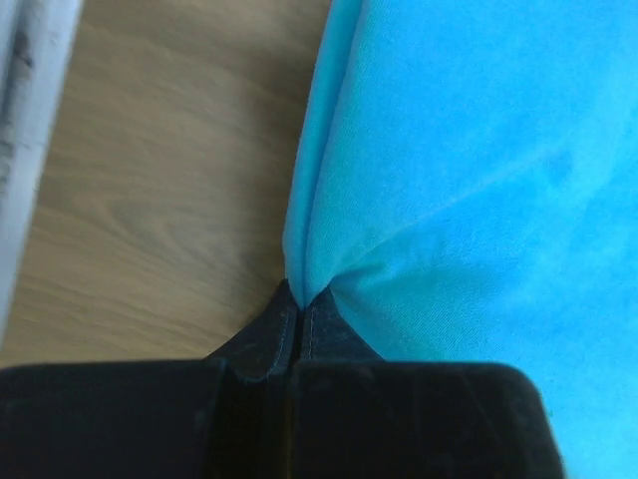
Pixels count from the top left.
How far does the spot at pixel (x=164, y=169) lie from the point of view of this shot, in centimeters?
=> About 13.9 centimeters.
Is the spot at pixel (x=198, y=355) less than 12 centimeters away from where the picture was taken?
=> no
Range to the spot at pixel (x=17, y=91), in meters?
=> Maybe 0.130 meters.
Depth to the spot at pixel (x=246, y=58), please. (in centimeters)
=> Looks like 12.9 centimeters.
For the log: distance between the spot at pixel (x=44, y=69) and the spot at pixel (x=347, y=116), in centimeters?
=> I get 10.2 centimeters.
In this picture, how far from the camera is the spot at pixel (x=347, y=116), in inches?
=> Looks like 5.0 inches.
